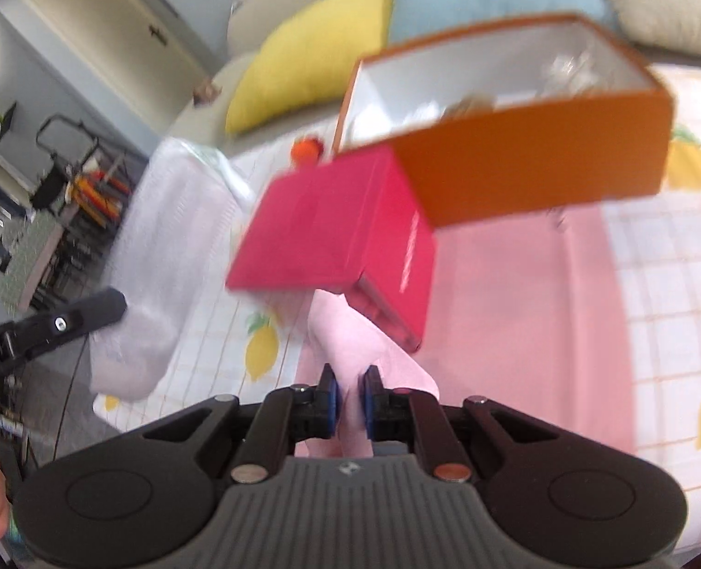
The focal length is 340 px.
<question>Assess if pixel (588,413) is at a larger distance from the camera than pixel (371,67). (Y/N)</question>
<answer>N</answer>
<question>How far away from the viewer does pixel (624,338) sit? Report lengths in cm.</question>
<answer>19.2 cm</answer>
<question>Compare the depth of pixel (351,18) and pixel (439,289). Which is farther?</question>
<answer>pixel (351,18)</answer>
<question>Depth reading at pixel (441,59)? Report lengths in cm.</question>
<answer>34.5 cm</answer>
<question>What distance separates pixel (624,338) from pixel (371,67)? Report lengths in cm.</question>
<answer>39.5 cm</answer>
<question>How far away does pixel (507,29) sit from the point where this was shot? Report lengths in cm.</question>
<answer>28.9 cm</answer>
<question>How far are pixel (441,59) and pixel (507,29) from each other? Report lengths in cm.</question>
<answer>9.3 cm</answer>
